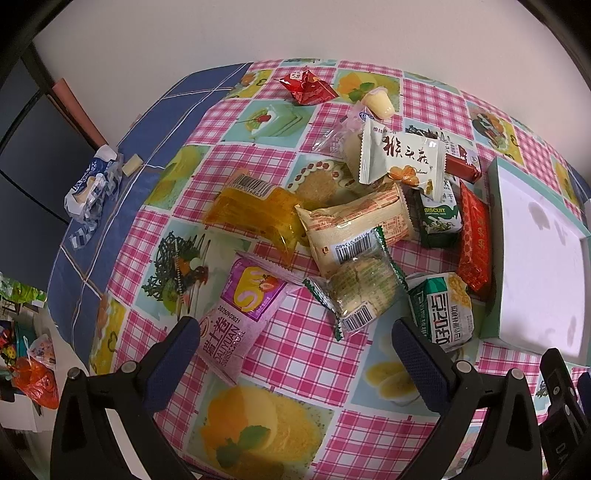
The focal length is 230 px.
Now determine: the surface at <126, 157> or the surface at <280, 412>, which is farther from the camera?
The surface at <126, 157>.
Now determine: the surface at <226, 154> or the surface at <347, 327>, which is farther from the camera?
The surface at <226, 154>.
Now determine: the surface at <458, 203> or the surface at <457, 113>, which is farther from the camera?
The surface at <457, 113>.
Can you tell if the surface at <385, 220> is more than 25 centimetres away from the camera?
No.
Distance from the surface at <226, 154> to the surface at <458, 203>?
Approximately 28.5 centimetres.
